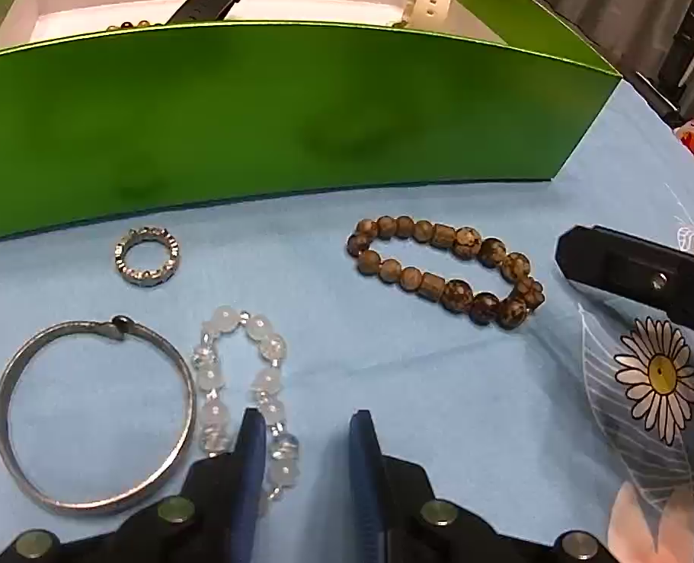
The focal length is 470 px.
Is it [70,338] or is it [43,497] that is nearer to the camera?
[43,497]

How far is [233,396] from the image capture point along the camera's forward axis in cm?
12.8

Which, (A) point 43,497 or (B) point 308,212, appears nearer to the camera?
(A) point 43,497

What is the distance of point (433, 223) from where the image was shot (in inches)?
7.49

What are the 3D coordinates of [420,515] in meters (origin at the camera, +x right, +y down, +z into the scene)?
(0.014, 0.041, 0.075)

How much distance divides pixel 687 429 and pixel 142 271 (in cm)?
23.9

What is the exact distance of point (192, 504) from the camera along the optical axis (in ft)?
0.245

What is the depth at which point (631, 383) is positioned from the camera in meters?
0.172

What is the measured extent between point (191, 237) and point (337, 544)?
0.361 ft

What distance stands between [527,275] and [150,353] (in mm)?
143

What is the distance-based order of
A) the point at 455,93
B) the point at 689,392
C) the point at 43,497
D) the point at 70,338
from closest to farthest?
1. the point at 43,497
2. the point at 70,338
3. the point at 455,93
4. the point at 689,392

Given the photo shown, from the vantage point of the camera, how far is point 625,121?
0.336 meters

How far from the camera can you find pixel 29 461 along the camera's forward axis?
0.328ft

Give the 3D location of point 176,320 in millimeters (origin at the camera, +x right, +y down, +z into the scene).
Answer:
(-52, 12, 137)

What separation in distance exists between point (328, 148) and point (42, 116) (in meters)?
0.097

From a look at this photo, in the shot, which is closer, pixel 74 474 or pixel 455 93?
pixel 74 474

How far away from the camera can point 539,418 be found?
5.93 inches

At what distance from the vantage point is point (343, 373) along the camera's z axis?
5.59 inches

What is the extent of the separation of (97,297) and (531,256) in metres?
0.173

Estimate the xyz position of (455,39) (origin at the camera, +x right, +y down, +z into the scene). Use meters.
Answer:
(0.037, -0.080, 0.137)

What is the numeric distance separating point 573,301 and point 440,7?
168 millimetres

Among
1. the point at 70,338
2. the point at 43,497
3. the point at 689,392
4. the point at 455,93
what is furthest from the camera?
the point at 689,392

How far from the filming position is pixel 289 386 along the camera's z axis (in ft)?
0.443
